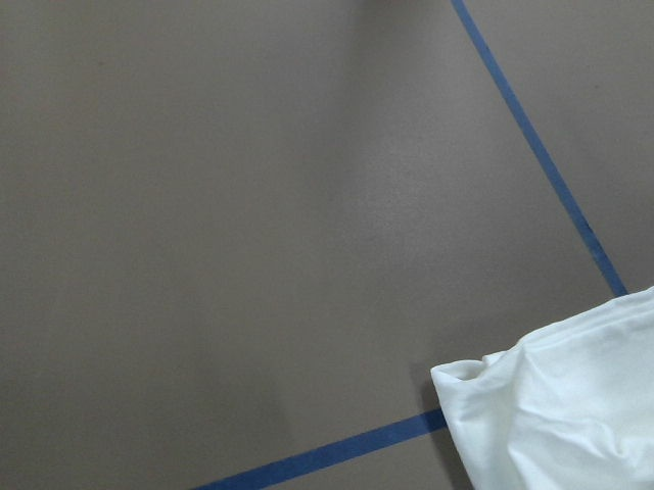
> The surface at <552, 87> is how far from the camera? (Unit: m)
0.360 meters.
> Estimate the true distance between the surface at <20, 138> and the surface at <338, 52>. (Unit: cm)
22.4 centimeters.
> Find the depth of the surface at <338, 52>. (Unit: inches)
14.0 inches.
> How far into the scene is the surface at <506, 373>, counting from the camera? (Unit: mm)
255 millimeters.
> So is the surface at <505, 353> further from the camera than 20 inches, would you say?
No.
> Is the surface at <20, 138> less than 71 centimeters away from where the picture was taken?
Yes.
